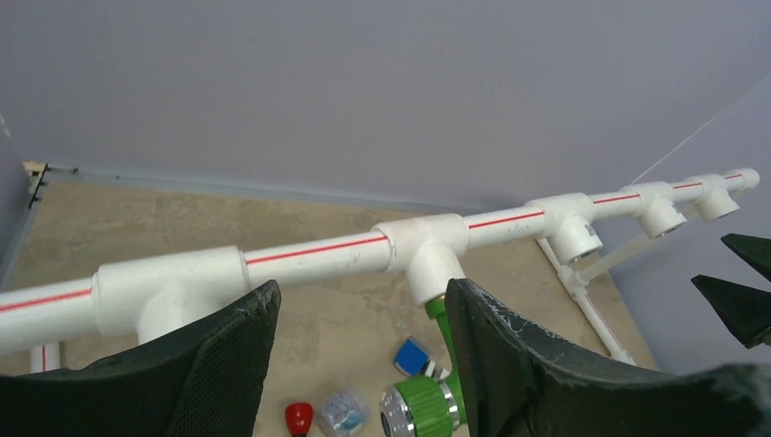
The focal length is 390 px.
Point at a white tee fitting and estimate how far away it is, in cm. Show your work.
Location: (568, 232)
Opposite edges: (557, 196), (575, 261)
Apparent size = √((575 − 557)² + (261 − 196)²) = 67 px
Actual size ≈ 5.7 cm
Depth = focal length × actual size ÷ apparent size = 390 × 5.7 ÷ 67 = 33.2 cm
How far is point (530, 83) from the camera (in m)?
0.637
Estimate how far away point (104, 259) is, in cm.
54.9
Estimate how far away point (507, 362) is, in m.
0.089
